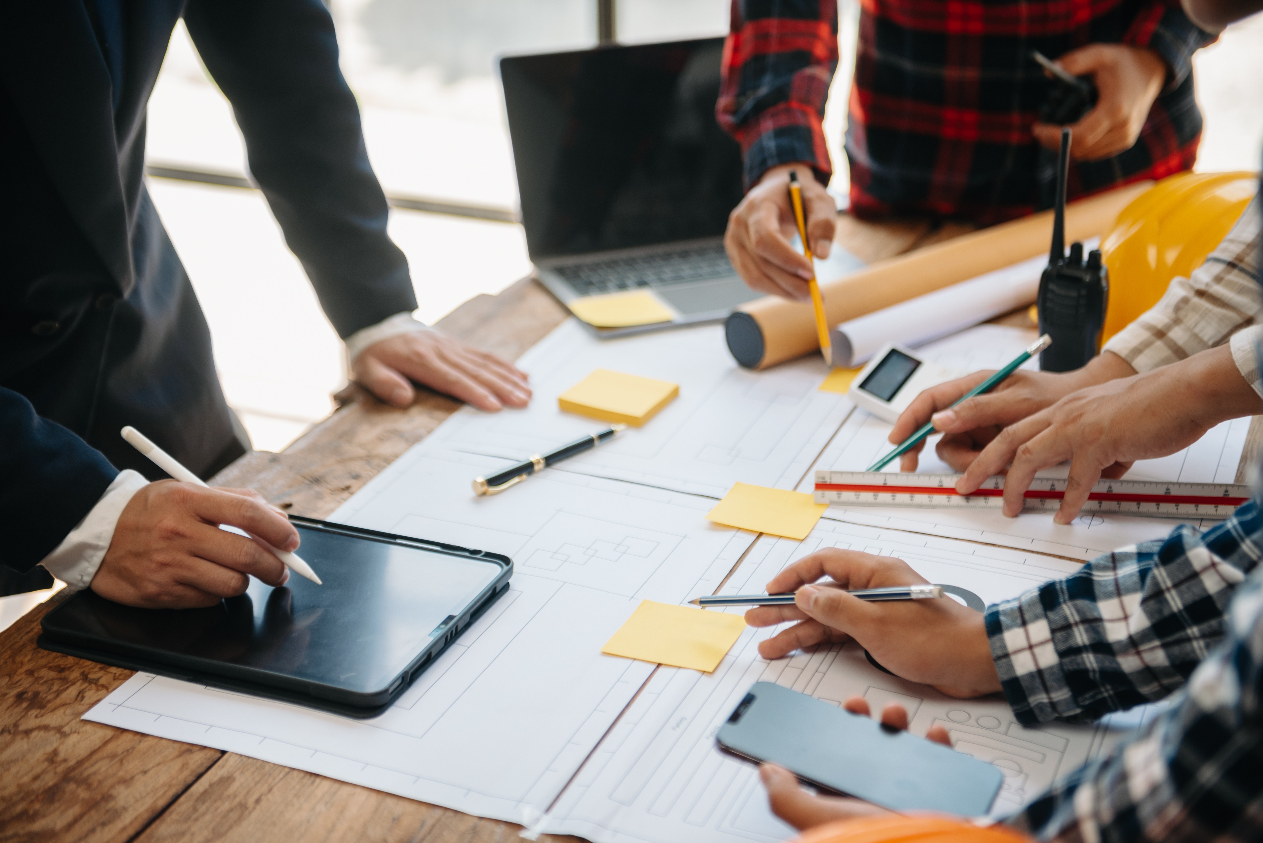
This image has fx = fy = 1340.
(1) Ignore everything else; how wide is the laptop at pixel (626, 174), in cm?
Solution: 27.3
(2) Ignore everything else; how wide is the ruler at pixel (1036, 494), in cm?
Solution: 2.0
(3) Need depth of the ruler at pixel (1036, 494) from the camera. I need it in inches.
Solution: 33.1
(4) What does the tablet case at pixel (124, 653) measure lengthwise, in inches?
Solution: 10.1
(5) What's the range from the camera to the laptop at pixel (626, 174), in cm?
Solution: 126.3
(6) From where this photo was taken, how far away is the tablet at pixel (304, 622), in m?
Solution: 0.740
